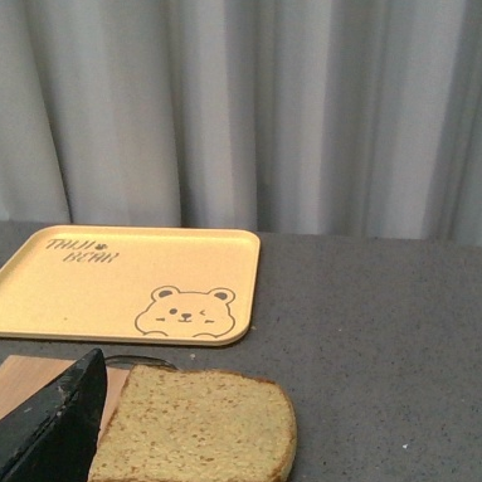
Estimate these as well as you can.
how far to the bread near (200, 436) from gripper tips in each direction
(Unit: cm) Tell me briefly.
Answer: It needs 5.5 centimetres to the left, 24.7 centimetres down and 18.6 centimetres forward.
